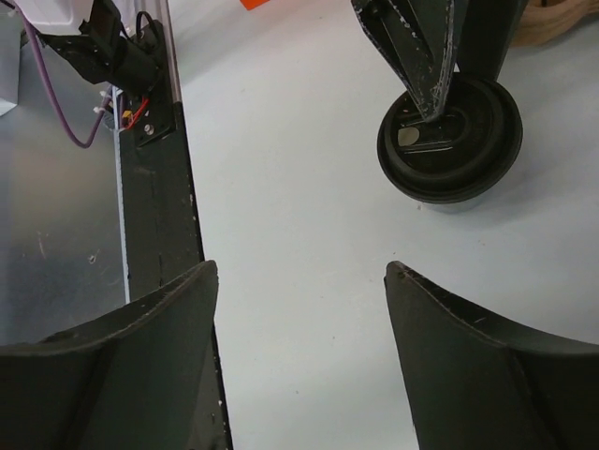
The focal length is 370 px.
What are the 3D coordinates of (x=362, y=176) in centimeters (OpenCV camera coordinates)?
(5.8, -5.0, 36.3)

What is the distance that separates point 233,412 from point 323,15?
450 mm

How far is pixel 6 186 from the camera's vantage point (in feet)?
2.19

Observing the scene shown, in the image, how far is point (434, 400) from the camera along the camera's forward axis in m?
0.09

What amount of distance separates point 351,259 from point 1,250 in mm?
636

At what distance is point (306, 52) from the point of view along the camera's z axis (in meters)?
0.42

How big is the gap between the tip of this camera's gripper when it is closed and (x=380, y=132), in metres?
0.14

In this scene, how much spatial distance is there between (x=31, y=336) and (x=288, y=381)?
43.9 centimetres

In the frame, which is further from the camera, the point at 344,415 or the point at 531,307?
the point at 344,415

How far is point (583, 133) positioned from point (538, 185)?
2.03 inches

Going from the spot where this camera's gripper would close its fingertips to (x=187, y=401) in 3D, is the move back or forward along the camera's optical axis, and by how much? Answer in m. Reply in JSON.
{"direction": "back", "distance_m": 0.039}

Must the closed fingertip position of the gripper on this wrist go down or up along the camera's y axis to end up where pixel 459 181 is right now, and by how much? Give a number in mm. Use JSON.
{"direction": "up", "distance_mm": 45}

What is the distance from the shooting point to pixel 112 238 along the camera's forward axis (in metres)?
0.51

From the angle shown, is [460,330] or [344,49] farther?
[344,49]

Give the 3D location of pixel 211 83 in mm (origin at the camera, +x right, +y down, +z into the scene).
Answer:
(-122, -190, 484)

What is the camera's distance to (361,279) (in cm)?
34.4

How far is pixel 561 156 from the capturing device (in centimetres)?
29.1

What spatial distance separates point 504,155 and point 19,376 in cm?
24.1

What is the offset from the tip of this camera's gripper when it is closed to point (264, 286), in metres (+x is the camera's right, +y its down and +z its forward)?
(-0.040, 0.045, 0.238)

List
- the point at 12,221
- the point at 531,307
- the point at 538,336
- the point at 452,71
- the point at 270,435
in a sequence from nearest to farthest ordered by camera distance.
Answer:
the point at 538,336 < the point at 452,71 < the point at 531,307 < the point at 270,435 < the point at 12,221

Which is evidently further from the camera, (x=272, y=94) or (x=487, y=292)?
(x=272, y=94)

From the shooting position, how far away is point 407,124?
0.787 ft

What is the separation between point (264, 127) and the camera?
1.409 feet

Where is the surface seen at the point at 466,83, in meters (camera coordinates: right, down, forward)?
(0.101, -0.089, 0.225)

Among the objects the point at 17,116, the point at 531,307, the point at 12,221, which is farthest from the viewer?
the point at 17,116

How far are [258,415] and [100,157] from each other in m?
0.44

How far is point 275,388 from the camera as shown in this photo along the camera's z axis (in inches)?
14.18
